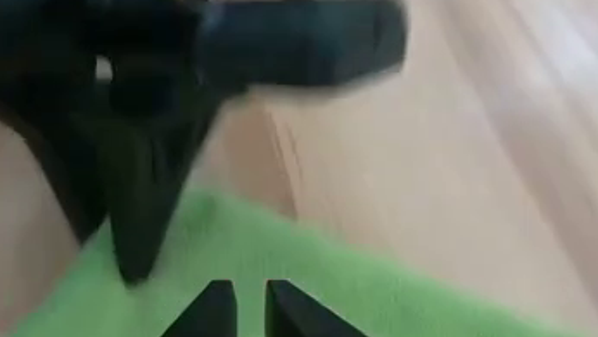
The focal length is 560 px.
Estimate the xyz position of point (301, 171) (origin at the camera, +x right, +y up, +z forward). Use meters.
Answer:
(0.000, -0.002, 0.251)

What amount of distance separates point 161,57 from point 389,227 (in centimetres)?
12.9

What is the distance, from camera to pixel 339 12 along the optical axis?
133mm

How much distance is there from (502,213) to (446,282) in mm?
47

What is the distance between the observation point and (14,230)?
7.98 inches

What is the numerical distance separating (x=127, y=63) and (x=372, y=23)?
0.235 ft

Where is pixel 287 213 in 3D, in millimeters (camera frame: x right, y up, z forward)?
(-6, -19, 236)

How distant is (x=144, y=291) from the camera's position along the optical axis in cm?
20.2

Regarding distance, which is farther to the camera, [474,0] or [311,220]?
[474,0]

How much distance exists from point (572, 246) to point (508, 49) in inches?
4.67

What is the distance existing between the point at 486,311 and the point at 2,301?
0.18m

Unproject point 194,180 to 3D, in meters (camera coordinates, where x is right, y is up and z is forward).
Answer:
(-0.045, -0.005, 0.235)

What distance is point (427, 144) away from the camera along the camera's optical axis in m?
0.28

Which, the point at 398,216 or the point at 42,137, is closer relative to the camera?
the point at 42,137

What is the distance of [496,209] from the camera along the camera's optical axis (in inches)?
10.33

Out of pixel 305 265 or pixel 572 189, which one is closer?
pixel 305 265

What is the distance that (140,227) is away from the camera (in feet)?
0.63

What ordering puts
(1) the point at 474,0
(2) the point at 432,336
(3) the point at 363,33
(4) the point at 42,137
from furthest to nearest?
(1) the point at 474,0 → (2) the point at 432,336 → (4) the point at 42,137 → (3) the point at 363,33

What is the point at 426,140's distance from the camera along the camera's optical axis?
0.28m

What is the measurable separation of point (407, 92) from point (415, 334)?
12.6cm

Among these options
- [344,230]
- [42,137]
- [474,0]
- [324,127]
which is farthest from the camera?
[474,0]

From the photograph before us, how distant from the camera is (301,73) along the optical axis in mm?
135

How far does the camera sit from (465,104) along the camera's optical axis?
297 millimetres
